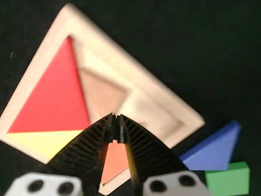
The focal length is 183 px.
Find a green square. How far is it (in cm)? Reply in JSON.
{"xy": [228, 177], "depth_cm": 16.1}
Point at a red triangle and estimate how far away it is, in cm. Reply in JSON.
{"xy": [53, 98], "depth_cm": 13.4}
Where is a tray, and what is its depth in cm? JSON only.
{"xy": [163, 102], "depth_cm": 13.2}
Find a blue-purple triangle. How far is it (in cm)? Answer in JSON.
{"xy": [212, 148], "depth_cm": 14.5}
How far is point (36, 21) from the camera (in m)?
0.114
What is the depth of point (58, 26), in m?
0.109
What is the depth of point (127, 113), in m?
0.142
